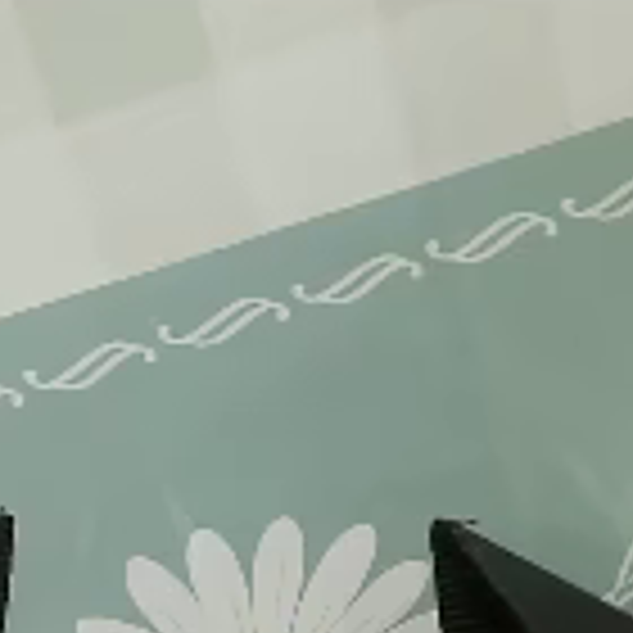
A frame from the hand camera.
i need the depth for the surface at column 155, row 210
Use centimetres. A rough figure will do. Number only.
26
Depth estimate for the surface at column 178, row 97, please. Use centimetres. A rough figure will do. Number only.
25
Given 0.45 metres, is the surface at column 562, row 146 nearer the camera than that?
Yes
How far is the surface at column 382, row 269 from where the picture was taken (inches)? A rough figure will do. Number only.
11
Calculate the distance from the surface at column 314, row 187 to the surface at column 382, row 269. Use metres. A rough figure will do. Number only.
0.03
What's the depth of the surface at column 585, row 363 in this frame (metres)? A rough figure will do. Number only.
0.29
